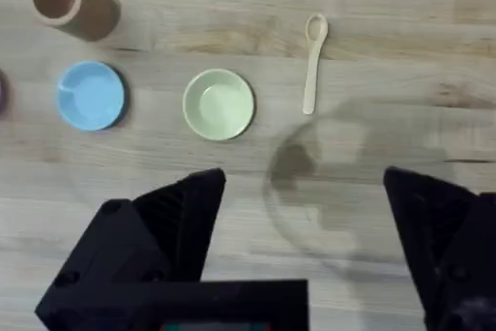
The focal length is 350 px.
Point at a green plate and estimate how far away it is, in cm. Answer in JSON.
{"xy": [218, 103], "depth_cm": 39.8}
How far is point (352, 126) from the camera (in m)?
0.395
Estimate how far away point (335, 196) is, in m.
0.399
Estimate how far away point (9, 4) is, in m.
0.410
